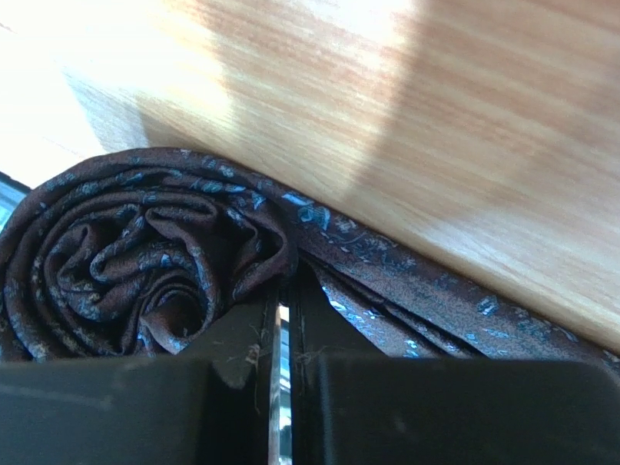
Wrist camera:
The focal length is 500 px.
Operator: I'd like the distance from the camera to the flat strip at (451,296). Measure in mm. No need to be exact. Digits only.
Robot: 110
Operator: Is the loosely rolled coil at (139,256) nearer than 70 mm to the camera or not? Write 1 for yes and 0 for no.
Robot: 0
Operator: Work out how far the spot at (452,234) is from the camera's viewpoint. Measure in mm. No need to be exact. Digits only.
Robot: 95
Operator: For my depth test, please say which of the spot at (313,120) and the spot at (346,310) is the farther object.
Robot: spot at (346,310)
